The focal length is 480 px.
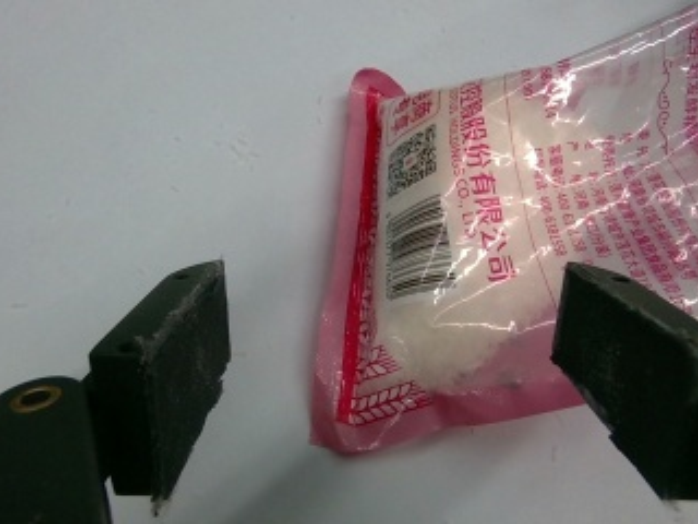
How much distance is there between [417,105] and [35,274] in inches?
5.71

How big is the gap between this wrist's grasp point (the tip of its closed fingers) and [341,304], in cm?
4.6

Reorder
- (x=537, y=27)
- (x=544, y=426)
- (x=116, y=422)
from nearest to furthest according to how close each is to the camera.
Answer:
(x=116, y=422), (x=544, y=426), (x=537, y=27)

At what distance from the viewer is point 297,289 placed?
0.171 m

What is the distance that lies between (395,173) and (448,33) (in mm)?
152

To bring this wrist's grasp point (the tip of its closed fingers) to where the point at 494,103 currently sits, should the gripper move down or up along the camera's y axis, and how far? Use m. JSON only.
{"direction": "up", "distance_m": 0.056}

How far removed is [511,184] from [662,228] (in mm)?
41

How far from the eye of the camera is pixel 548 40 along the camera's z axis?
0.898 feet

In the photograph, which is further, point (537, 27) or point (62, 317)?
point (537, 27)

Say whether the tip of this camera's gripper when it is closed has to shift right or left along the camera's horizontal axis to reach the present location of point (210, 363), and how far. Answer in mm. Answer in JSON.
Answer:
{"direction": "left", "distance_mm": 36}

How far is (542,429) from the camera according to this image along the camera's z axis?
0.155 metres

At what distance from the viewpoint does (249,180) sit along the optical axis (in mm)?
193

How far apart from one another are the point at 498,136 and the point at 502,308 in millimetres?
52

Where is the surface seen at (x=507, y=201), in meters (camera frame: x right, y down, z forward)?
(0.045, -0.017, 0.136)

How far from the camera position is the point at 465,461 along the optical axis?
0.486ft

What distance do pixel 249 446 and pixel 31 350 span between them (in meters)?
0.077

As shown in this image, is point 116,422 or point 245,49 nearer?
point 116,422

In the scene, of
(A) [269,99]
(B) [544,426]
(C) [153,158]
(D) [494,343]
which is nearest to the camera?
(D) [494,343]

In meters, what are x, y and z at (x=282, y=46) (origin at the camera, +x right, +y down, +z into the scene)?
(-0.034, -0.110, 0.242)

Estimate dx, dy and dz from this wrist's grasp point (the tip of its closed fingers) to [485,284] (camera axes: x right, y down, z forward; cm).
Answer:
(2.7, -0.1, 1.6)

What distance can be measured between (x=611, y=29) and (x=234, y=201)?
0.847ft

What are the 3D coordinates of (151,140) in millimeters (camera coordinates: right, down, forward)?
(-83, -51, 198)

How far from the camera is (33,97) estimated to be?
0.203 metres

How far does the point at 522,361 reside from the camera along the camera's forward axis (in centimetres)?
12.6

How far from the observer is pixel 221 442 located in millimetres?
144

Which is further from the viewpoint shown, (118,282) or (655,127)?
(118,282)

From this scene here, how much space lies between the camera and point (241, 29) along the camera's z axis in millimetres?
247
